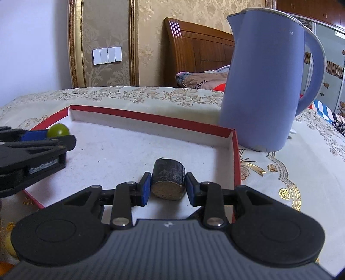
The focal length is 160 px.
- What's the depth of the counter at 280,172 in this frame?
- The counter at 280,172 sits about 191 millimetres away.
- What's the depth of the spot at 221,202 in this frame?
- The spot at 221,202 sits about 72 millimetres away.
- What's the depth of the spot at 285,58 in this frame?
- The spot at 285,58 sits about 167 millimetres away.
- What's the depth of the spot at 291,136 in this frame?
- The spot at 291,136 sits about 281 millimetres away.
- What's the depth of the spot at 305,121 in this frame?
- The spot at 305,121 sits about 348 millimetres away.
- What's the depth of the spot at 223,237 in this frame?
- The spot at 223,237 sits about 47 millimetres away.
